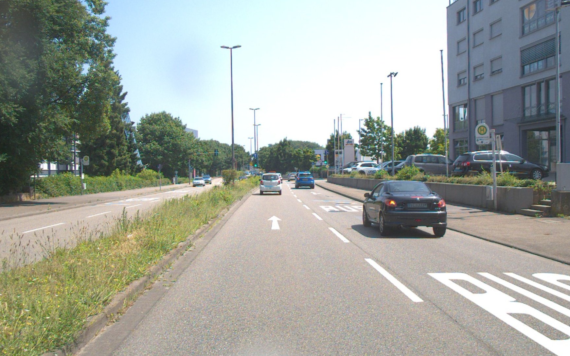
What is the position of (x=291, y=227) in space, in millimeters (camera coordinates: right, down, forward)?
(188, 1383, 15461)

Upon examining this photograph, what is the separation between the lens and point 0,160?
26.5 m

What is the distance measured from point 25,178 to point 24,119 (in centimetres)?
677

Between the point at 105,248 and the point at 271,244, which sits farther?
the point at 271,244

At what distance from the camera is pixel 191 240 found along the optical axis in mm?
11390

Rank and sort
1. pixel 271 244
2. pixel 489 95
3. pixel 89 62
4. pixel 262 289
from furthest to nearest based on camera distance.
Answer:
pixel 489 95, pixel 89 62, pixel 271 244, pixel 262 289

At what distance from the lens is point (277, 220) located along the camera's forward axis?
17797 mm

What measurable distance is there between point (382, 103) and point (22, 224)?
29186 millimetres

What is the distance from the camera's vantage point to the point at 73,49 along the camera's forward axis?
3081 centimetres

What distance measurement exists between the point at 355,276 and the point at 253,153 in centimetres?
6709

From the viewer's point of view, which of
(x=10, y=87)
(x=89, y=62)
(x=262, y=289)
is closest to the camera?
(x=262, y=289)

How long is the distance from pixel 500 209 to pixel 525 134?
986 inches

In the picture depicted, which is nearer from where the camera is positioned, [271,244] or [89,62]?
[271,244]

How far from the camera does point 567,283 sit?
755 cm

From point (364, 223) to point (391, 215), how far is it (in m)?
3.91

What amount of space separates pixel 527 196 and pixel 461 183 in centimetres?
613

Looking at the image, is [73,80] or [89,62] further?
[89,62]

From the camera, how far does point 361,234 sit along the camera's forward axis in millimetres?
13912

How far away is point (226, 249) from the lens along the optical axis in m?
10.8

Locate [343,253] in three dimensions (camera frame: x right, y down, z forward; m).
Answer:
(1.15, 1.42, 10.49)

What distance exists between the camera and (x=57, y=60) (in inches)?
1119

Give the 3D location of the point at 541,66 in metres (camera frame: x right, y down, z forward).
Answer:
(20.33, -8.45, 41.97)

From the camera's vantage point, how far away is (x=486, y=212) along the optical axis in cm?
1871
